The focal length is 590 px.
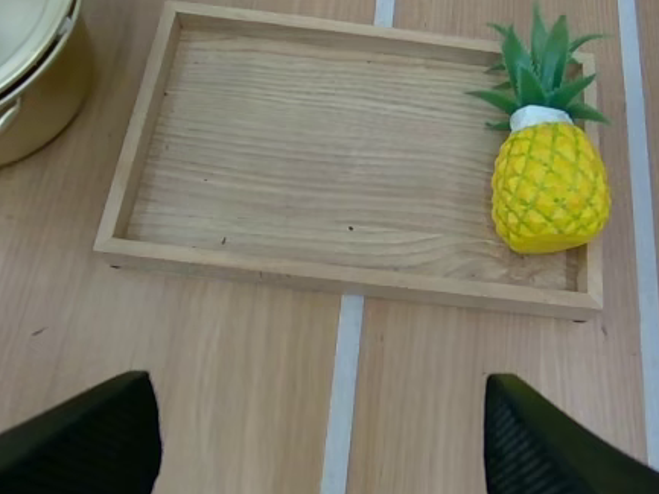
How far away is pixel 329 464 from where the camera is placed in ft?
0.962

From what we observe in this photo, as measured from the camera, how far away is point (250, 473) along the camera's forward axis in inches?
11.55

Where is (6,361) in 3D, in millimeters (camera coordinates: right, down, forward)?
(-163, 58, 316)

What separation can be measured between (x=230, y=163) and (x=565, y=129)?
0.182 meters

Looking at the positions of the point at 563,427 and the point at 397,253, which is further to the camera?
the point at 397,253

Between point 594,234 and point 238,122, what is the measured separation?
0.206m

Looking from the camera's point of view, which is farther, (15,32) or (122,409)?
(15,32)

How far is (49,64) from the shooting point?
295mm

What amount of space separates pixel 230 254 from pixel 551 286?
17.1 cm

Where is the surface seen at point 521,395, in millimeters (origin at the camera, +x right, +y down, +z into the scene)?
(34, 26, 101)

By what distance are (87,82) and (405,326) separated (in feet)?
0.767

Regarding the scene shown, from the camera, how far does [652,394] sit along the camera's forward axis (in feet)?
0.978

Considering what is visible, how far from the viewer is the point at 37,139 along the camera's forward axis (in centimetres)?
34.1

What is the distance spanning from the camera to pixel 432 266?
31.6 cm

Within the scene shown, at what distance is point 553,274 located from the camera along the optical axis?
0.313m

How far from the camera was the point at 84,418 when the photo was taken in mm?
95

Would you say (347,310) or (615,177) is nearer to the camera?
(347,310)

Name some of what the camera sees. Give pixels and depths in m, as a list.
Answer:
- tray (308, 174): 0.336 m
- pineapple (551, 189): 0.268 m
